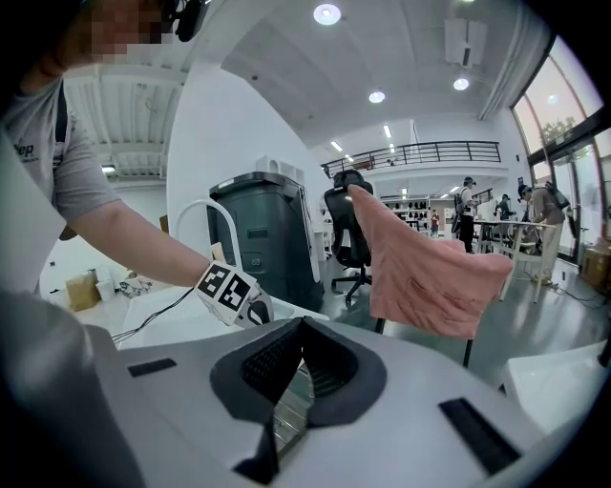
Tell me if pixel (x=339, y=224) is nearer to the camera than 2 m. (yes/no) Yes
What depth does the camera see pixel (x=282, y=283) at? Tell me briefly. Somewhere near 0.78 m.
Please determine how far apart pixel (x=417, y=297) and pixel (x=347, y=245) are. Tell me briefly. I'd say 0.82 m.
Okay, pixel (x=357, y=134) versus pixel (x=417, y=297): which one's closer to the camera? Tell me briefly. Closer: pixel (x=417, y=297)
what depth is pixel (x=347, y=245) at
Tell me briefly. That's 1.26 m.
